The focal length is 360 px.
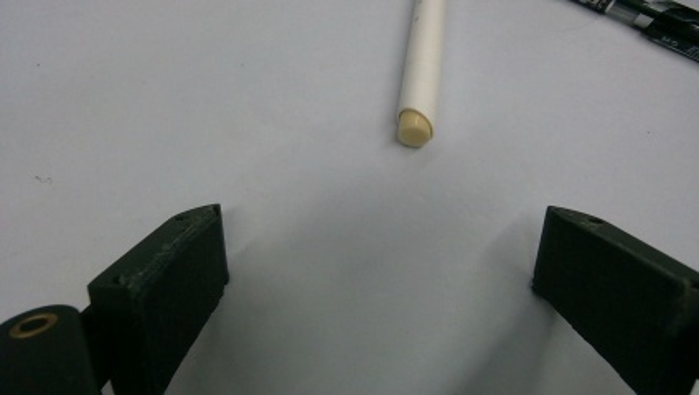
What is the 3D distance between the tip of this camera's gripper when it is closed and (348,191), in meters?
0.014

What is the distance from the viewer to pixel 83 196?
11.3cm

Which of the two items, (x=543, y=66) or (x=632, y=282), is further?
(x=543, y=66)

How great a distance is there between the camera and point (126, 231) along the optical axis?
0.357ft

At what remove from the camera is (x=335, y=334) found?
0.096 meters

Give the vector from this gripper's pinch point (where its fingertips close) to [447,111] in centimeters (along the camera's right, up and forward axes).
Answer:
(2.6, 3.9, 1.6)

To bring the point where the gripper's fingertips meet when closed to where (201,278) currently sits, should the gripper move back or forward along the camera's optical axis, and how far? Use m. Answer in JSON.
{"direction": "back", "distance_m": 0.038}

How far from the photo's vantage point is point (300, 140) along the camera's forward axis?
0.404 ft

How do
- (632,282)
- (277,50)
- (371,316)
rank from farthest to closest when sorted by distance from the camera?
(277,50) → (371,316) → (632,282)

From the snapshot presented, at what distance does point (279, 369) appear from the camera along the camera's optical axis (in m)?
0.093

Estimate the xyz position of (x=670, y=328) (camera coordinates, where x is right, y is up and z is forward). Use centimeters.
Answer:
(5.2, -2.1, 5.7)

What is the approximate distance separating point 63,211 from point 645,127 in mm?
198

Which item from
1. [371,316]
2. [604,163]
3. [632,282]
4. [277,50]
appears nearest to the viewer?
[632,282]

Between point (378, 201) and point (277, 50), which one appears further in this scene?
point (277, 50)

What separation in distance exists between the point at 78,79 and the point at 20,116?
0.022 m

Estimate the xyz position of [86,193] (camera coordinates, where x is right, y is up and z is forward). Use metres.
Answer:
(-0.084, 0.001, 0.114)

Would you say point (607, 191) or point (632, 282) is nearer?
point (632, 282)

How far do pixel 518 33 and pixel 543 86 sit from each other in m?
0.029

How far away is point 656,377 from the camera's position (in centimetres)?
6.0

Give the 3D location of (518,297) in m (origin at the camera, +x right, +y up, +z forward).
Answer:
(0.048, -0.028, 0.102)

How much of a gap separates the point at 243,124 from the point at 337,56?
0.151 ft

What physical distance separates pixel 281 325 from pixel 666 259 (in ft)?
0.282

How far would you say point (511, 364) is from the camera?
0.094 m

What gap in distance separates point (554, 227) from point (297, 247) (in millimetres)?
68

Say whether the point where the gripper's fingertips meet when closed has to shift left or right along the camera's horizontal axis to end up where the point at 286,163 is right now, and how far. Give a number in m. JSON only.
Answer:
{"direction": "left", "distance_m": 0.031}

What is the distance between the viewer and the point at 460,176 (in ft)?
0.386

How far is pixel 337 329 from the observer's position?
0.097 meters
